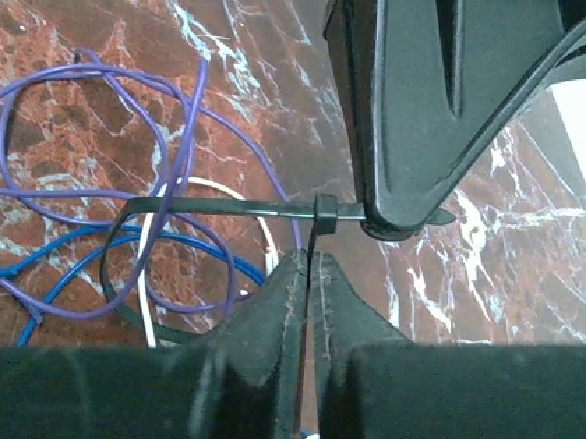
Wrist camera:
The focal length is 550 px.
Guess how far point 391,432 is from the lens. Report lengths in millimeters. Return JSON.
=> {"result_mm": 35}
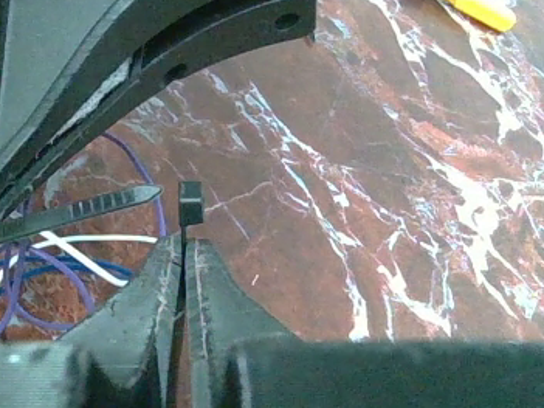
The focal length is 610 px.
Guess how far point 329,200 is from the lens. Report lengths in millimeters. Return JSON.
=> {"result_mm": 297}
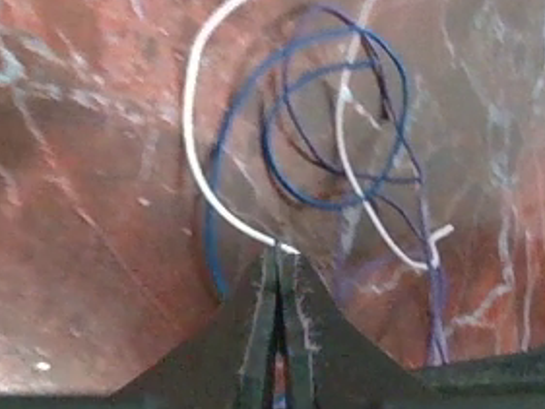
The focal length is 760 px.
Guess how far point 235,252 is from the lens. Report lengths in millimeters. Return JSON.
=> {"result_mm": 227}
